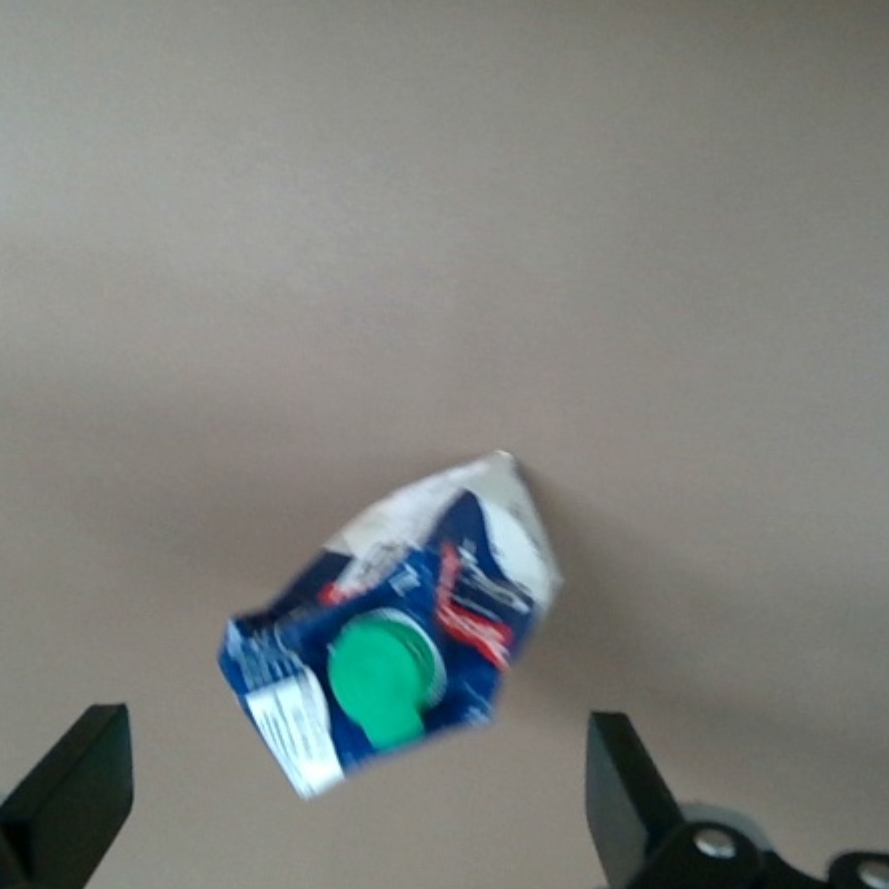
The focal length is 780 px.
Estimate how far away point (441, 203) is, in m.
0.408
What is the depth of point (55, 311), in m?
0.483
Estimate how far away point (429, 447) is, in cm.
42.0
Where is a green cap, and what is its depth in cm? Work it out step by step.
Position in the image: (383, 663)
Endpoints: (346, 628), (421, 716)
Apparent span = sqrt((421 - 346)**2 + (716 - 628)**2) = 116 px
Physical span ~ 3.3 cm
Distance = focal length * physical span / apparent span = 780 * 3.3 / 116 = 22.2 cm
